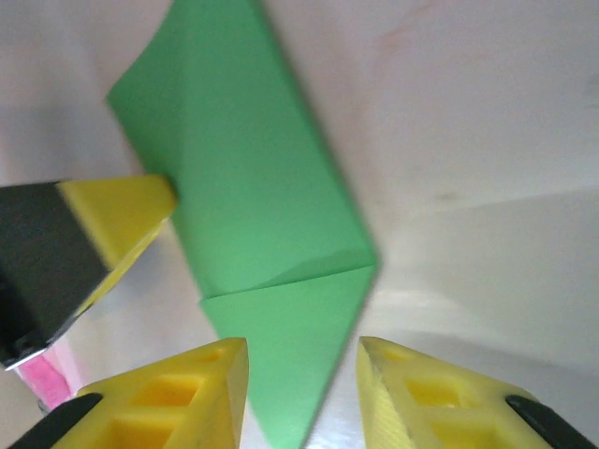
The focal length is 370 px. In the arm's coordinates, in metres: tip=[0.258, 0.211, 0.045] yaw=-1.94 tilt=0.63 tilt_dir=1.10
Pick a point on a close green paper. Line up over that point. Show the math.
Close green paper: pixel (211, 109)
Spot straight below the gripper: (362, 297)
Offset right in the image ≈ -0.063 m
Offset up in the image ≈ 0.054 m
Image right, in the arm's axes = (cos(yaw), sin(yaw)) = (cos(-1.94), sin(-1.94)) = (-0.361, -0.933)
Image up, in the arm's axes = (-sin(yaw), cos(yaw)) = (0.933, -0.361)
Move = offset right × image right + offset up × image up = -0.063 × (-0.361, -0.933) + 0.054 × (0.933, -0.361) = (0.073, 0.039) m
New position = tip + move = (0.258, 0.211) + (0.073, 0.039) = (0.331, 0.250) m
Length of the move = √(0.073² + 0.039²) = 0.083 m
Lined up already (within 0.02 m)? 0.083 ≥ 0.02, so no
